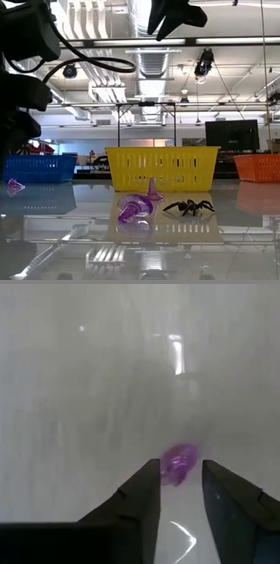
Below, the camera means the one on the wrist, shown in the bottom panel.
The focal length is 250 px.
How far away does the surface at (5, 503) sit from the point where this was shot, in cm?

12 centimetres

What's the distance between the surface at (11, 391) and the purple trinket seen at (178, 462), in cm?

8 centimetres

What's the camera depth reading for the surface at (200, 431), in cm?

12 centimetres

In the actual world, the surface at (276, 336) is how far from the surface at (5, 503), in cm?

15 centimetres

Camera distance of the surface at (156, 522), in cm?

9 centimetres

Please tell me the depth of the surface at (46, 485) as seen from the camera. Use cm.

12 centimetres

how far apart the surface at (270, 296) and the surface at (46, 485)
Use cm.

14 centimetres

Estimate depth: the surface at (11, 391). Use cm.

12 centimetres

